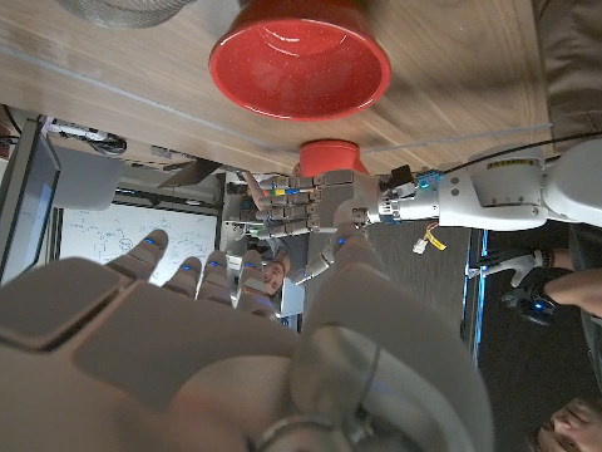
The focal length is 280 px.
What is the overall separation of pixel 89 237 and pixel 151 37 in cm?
198.9

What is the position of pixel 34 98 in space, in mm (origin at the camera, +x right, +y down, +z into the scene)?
(-477, -211, 456)

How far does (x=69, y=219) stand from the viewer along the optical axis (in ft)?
5.56

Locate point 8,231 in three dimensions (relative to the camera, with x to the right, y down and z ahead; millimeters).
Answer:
(-599, 10, 510)

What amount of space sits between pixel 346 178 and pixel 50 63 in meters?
0.43

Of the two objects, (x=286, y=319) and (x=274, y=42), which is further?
(x=286, y=319)

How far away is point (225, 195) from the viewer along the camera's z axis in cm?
269.2

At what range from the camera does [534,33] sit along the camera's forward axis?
0.906ft

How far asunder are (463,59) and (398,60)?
65mm

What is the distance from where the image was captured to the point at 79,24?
0.904 ft

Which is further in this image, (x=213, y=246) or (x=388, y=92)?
(x=213, y=246)

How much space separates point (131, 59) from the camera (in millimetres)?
333

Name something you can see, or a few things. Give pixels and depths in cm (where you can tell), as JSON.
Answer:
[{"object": "red bowl", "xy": [299, 63], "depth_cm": 30.7}, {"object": "red-orange watering can", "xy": [331, 158], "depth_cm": 58.4}, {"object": "grey mesh strainer", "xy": [119, 10]}]

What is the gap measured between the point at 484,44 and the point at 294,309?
202.3 cm

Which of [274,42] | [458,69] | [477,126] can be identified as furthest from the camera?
[477,126]

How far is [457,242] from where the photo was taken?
1779 millimetres

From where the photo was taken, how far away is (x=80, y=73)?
369 millimetres

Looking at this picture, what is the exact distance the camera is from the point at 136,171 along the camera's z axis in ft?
6.61
